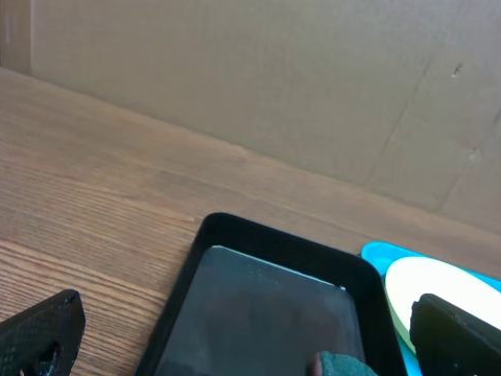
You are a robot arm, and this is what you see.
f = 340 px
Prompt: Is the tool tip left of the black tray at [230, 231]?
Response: Nope

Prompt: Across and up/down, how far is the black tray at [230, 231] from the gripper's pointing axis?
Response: Left 19 millimetres and down 126 millimetres

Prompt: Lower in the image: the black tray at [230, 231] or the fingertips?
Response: The fingertips

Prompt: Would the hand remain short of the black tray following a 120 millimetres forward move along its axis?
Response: Yep

